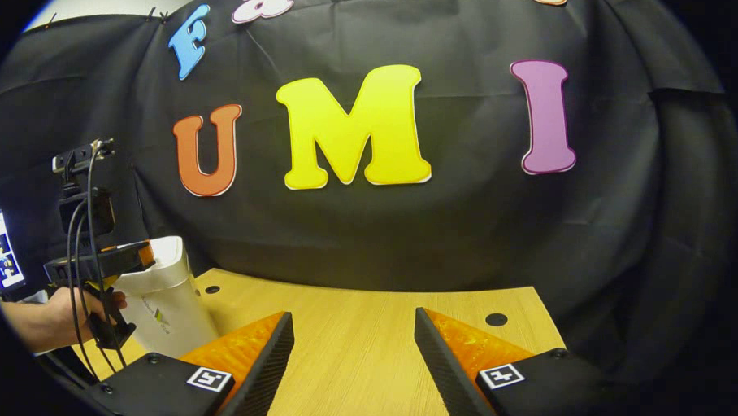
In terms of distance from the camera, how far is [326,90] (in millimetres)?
541

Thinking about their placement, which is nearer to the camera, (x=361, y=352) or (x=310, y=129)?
(x=361, y=352)

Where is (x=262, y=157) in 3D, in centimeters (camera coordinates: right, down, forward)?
(-27.3, -14.7, 61.8)

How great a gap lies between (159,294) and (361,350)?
1.373 feet

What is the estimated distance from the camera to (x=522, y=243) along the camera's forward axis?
1.818 feet

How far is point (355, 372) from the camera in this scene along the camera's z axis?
0.411 m

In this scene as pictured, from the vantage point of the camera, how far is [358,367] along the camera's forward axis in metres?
0.426

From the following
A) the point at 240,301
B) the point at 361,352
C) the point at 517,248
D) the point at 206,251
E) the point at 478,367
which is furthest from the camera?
the point at 206,251

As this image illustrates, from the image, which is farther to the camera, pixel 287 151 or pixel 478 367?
pixel 287 151

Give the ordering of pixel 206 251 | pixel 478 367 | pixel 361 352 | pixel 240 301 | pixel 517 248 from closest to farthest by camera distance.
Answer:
pixel 478 367 < pixel 361 352 < pixel 517 248 < pixel 240 301 < pixel 206 251

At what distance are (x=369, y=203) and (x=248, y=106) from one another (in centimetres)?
44.5

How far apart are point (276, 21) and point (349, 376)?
39.92 inches

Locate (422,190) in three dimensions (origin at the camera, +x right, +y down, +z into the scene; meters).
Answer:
(0.115, -0.043, 0.551)

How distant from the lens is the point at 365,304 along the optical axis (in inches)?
25.64

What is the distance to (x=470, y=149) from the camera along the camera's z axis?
0.504m

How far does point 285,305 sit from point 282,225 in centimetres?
25.4

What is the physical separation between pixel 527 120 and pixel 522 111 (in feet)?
0.085

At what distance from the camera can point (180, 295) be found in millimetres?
348

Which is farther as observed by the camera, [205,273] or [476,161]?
[205,273]

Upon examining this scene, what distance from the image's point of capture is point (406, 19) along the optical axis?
0.469 m

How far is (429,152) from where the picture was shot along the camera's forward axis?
0.525 meters

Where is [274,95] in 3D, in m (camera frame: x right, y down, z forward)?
(-0.241, -0.326, 0.577)

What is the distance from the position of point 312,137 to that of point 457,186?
1.147 ft
